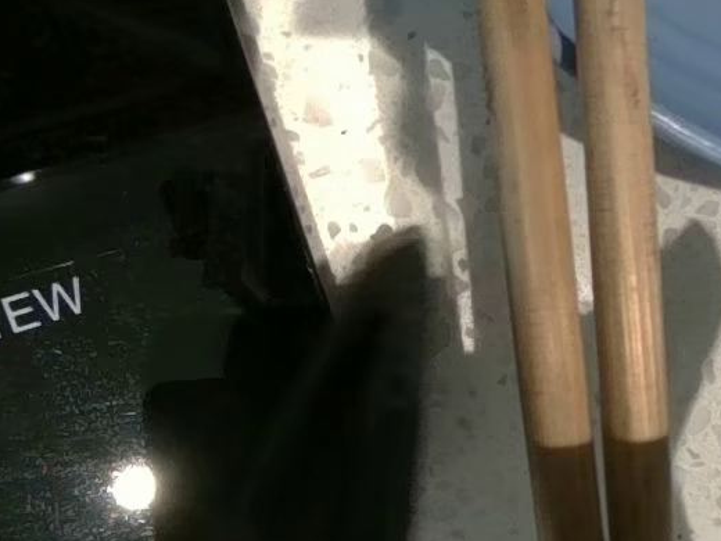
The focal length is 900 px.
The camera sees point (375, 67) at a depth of 5 inches.
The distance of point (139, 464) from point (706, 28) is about 4 inches.
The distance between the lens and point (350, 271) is 5 inches.
